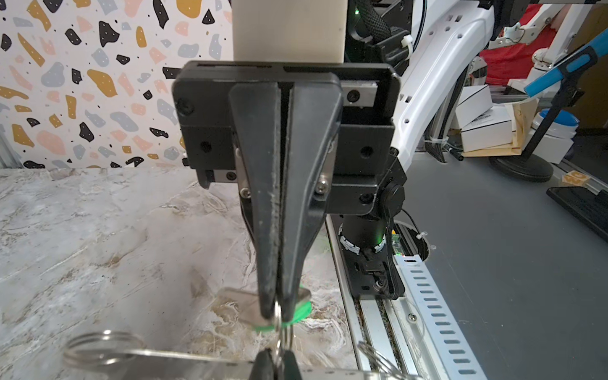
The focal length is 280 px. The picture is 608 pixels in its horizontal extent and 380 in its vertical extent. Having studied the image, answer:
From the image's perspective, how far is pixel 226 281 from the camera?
38.1 centimetres

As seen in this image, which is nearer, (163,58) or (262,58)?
(262,58)

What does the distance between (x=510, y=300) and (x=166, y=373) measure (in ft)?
1.431

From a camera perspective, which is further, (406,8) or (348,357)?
(348,357)

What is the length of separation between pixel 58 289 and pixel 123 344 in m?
0.142

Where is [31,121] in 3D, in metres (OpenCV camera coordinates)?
(-0.620, -0.145, 0.597)

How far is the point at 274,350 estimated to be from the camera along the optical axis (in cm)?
8.9

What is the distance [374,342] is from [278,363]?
0.288 meters

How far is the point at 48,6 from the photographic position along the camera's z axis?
0.504 meters

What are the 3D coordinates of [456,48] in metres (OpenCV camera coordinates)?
(0.177, -0.155, 0.360)

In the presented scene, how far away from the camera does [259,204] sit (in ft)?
0.307

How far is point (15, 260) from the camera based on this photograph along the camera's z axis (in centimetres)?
38.3

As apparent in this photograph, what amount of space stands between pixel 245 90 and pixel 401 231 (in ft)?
1.420

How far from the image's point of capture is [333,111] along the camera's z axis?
11.3 centimetres

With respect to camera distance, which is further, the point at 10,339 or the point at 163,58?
the point at 163,58

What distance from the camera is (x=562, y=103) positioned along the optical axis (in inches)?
22.84

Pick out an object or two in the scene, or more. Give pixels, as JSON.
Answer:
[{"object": "blue microphone", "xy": [596, 48]}, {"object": "key ring", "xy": [187, 369]}]

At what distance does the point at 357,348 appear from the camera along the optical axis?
322 mm
